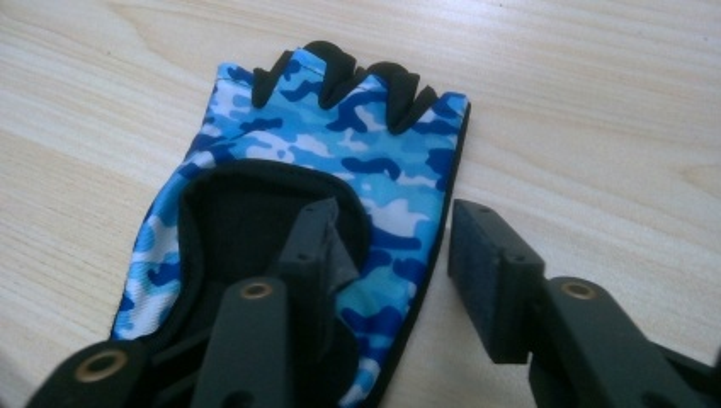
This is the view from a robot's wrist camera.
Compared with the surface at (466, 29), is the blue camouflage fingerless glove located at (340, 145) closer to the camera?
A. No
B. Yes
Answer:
B.
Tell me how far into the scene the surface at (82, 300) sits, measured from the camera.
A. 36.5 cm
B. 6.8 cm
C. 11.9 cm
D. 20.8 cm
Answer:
C.
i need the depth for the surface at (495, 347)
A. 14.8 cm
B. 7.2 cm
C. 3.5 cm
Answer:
B.
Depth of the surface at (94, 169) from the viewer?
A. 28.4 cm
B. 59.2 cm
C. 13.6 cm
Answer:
C.
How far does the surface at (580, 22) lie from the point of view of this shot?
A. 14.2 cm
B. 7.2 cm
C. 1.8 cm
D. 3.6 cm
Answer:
A.
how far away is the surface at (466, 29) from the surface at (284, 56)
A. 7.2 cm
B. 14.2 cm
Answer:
A.
